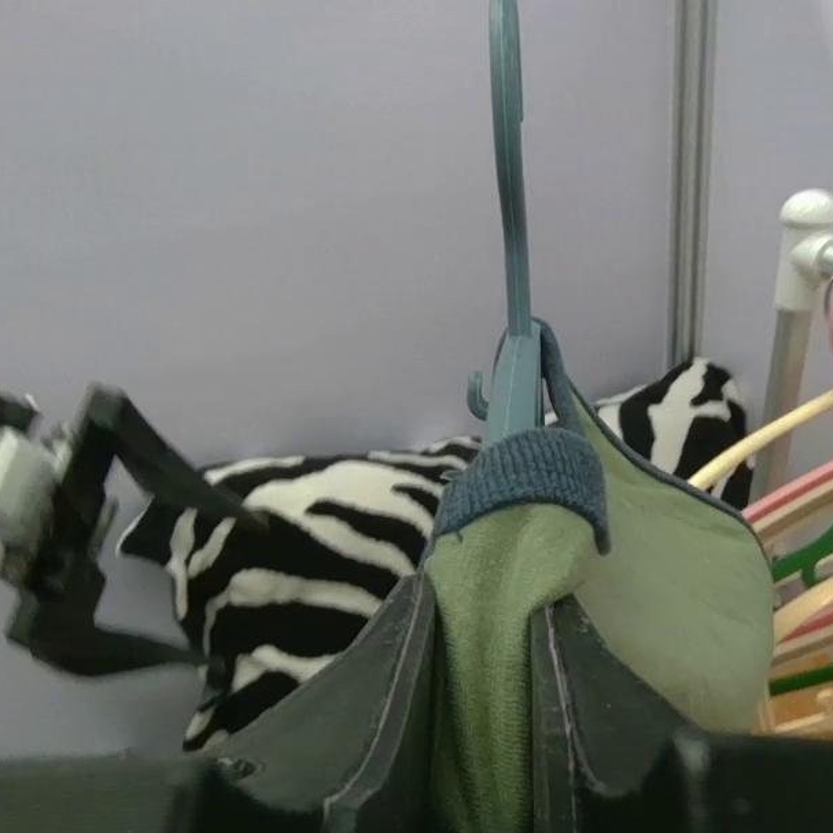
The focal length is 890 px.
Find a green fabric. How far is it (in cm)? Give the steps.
Pixel: (505, 567)
Edge pixels: (448, 823), (523, 505)
Size in pixels = √((523 - 448)² + (823 - 505)²) = 327 px
Physical size ≈ 4.8 cm
Depth = focal length × physical size / size in pixels = 890 × 4.8 / 327 = 13.1 cm
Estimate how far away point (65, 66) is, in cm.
70.5
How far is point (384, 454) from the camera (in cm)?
91.8
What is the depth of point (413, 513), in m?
0.841
